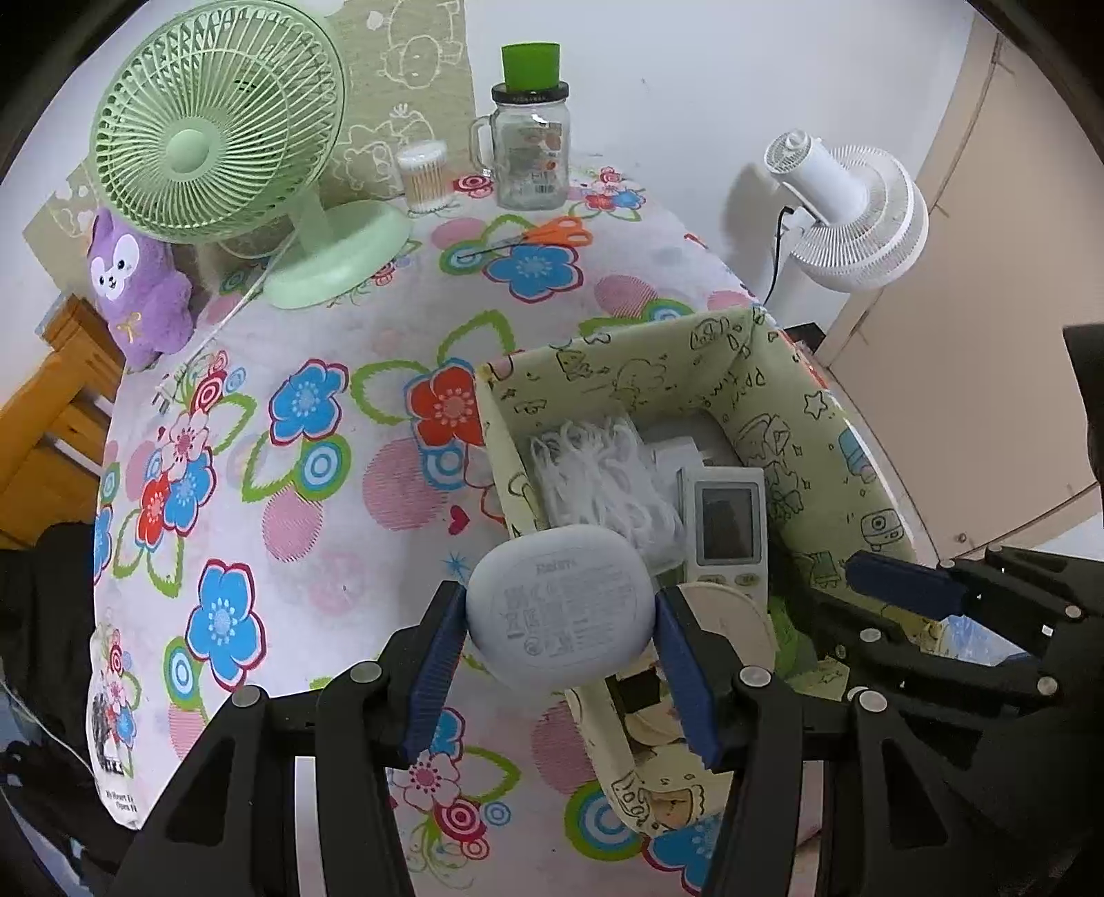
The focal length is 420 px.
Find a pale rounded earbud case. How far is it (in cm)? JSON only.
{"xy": [561, 608], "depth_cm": 10.6}
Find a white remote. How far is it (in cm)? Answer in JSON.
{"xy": [728, 532], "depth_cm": 19.0}
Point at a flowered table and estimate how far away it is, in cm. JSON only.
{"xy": [311, 553], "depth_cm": 24.0}
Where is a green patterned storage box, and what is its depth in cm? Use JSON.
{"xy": [622, 359], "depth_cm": 19.0}
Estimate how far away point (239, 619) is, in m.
0.22
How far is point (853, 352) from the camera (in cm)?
105.1
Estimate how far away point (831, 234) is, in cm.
47.4
